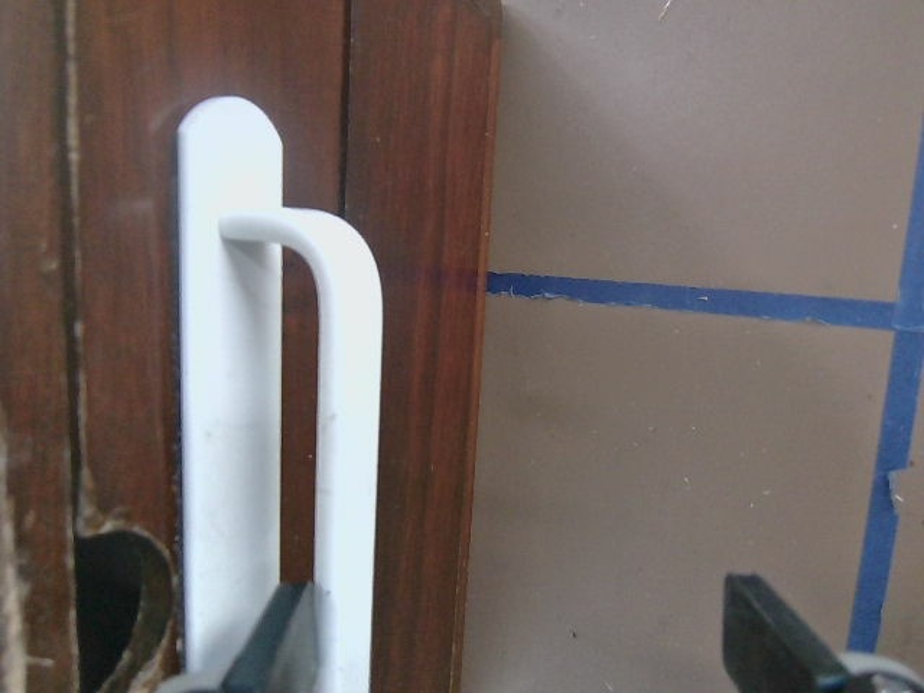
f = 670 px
[INFO] the white bar handle at x=228, y=143 camera depth: 13 cm
[INFO] finger alignment to the white bar handle at x=228, y=143: 6 cm to the left, 10 cm up
